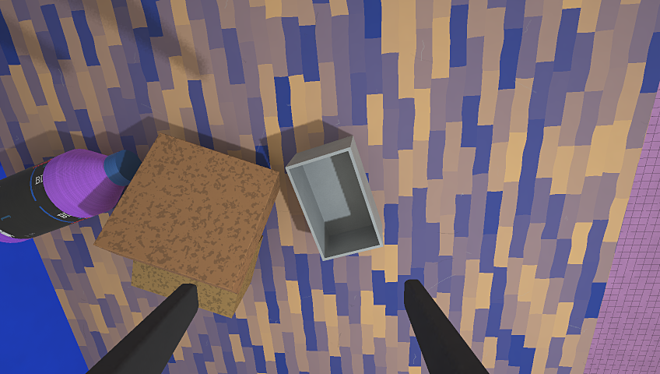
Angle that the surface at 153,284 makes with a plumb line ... 90 deg
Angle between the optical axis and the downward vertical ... 22 deg
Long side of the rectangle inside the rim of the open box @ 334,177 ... 87 mm
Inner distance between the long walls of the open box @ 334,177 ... 51 mm
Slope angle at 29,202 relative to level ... 5 deg
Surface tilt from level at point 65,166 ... 53 deg
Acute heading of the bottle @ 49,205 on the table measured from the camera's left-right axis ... 21 deg
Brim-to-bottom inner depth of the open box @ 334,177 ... 41 mm
